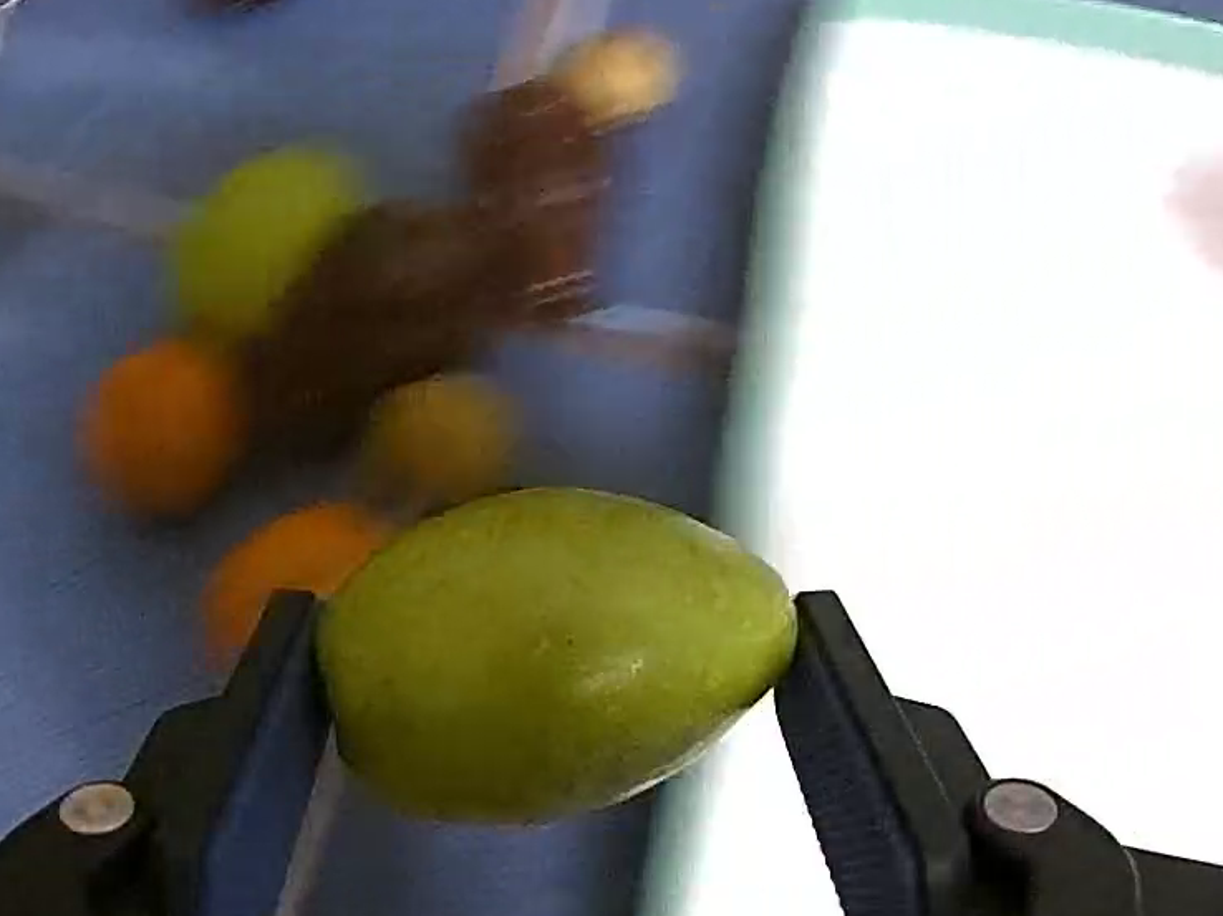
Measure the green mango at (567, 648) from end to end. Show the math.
Actual span ≈ 5.1 cm
Opposite edges: (327, 699), (793, 601)
Span in pixels = √((793 − 327)² + (699 − 601)²) = 476 px
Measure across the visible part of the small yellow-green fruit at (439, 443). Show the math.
Actual span ≈ 2.9 cm
Opposite edges: (360, 452), (512, 435)
Span in pixels = √((512 − 360)² + (452 − 435)²) = 153 px
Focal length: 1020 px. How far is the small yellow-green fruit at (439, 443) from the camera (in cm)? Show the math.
Depth = focal length × actual span ÷ span in pixels = 1020 × 2.9 ÷ 153 = 19.3 cm
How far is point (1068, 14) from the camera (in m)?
0.207
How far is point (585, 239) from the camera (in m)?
0.213
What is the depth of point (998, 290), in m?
0.204
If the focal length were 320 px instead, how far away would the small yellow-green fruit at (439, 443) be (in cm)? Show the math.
Depth = focal length × actual span ÷ span in pixels = 320 × 2.9 ÷ 153 = 6.1 cm
